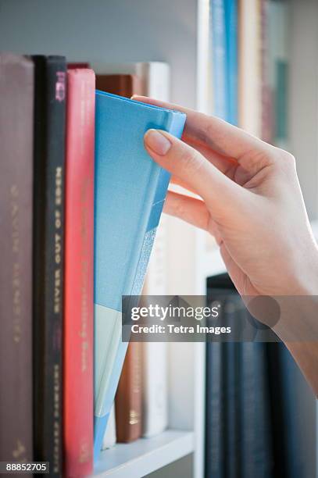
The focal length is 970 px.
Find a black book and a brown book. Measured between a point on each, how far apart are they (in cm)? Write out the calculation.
Black book: at (48, 258), depth ≈ 48.2 cm
Brown book: at (130, 397), depth ≈ 57.9 cm
Offset across the image ≈ 9.2 cm
Depth offset = 57.9 - 48.2 = 9.7 cm
Straight-line distance = sqrt(offset across the image^2 + depth offset^2) = sqrt(9.2^2 + 9.7^2) = 13.4 cm
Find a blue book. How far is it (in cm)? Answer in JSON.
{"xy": [122, 228], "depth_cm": 50.4}
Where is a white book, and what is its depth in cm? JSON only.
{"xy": [155, 388], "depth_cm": 59.9}
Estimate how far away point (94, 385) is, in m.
0.513
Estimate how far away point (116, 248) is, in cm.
50.4
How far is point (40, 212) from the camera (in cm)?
48.1
